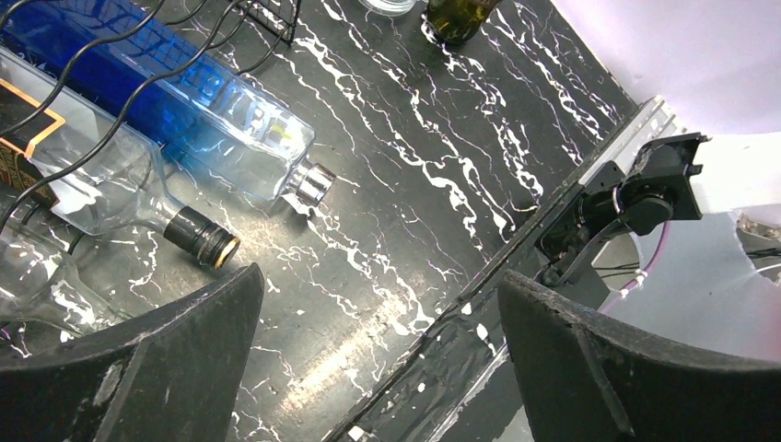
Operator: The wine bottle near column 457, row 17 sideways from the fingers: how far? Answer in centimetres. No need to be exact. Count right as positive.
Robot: 9
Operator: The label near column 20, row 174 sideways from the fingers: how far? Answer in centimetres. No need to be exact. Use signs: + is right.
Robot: -24
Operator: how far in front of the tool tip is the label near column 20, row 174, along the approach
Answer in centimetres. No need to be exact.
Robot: 11
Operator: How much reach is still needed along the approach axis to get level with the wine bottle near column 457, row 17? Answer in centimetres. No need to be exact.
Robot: 42
